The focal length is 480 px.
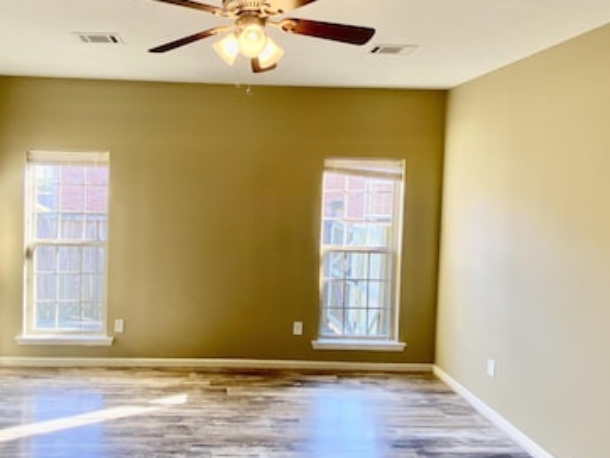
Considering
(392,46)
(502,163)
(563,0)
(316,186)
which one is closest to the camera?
(563,0)

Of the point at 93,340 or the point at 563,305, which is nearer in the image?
the point at 563,305

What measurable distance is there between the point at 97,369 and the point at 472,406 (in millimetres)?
3213

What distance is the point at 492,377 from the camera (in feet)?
13.1

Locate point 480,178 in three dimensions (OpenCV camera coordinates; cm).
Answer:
(137, -42, 421)

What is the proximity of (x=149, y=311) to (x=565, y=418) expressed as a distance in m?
3.22

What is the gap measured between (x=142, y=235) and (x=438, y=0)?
10.1 feet

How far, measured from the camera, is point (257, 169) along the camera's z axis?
4496 millimetres

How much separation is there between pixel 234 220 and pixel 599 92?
111 inches

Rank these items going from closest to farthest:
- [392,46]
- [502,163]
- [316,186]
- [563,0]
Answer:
[563,0] → [392,46] → [502,163] → [316,186]

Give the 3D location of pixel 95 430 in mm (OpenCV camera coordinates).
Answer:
(-1445, 1374, 3152)

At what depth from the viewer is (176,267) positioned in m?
4.42

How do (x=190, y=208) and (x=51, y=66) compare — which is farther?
(x=190, y=208)

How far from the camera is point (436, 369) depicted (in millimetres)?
4871

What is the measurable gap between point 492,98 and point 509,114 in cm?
26

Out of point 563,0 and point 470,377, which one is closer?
point 563,0

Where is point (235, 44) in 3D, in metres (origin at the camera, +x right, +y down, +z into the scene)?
(-0.29, -0.74, 1.90)

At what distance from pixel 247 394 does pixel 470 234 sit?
230 centimetres

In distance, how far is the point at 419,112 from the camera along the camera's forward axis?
4735 millimetres

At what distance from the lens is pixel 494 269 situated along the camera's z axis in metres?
4.02

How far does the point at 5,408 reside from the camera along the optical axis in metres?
3.34

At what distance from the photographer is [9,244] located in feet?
13.3

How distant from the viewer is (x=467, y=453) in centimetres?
343
